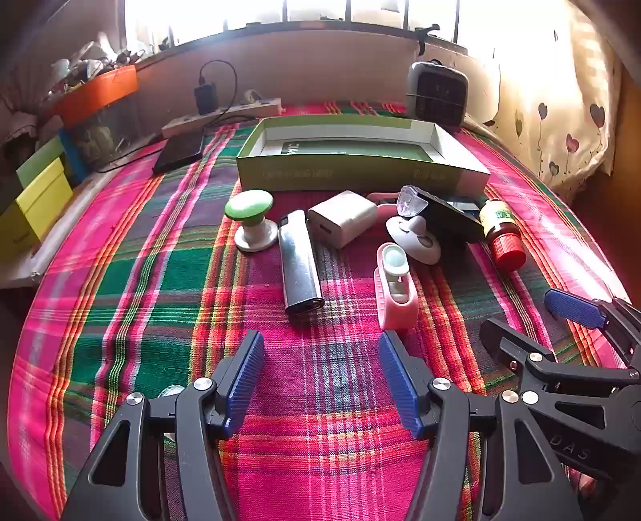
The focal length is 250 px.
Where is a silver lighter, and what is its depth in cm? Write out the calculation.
Location: (301, 286)
Endpoints: (281, 265), (314, 258)
Apparent size = sqrt((314 - 281)^2 + (265 - 258)^2) = 34 px
Physical size: about 2.0 cm
Distance = focal length * physical size / apparent size = 250 * 2.0 / 34 = 14.7 cm
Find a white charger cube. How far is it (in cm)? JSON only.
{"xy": [341, 217], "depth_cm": 15.7}
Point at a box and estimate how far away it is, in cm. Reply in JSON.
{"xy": [406, 147], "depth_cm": 28.6}
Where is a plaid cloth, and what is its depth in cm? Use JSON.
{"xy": [148, 293], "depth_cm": 14.4}
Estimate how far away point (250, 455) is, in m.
0.087
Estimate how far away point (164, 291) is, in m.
0.146
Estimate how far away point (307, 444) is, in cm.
9.1
